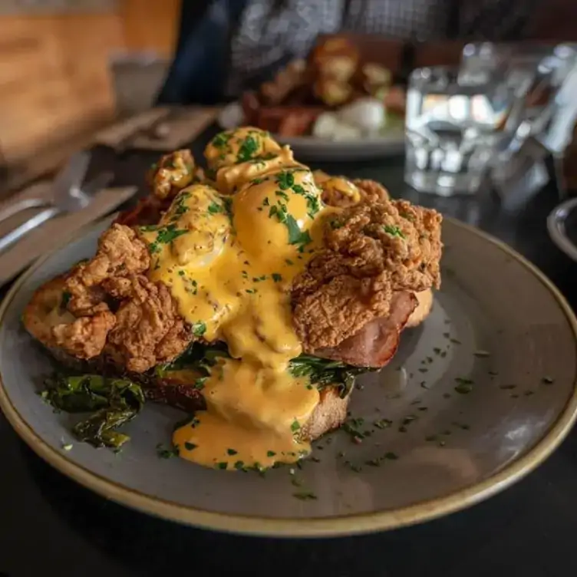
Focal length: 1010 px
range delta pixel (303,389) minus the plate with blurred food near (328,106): -374 millimeters
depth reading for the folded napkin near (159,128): 989 millimeters
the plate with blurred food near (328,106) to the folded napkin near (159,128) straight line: 167 millimeters
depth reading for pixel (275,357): 606 millimeters
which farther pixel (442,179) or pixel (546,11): Pixel (546,11)
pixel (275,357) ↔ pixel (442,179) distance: 357 millimeters
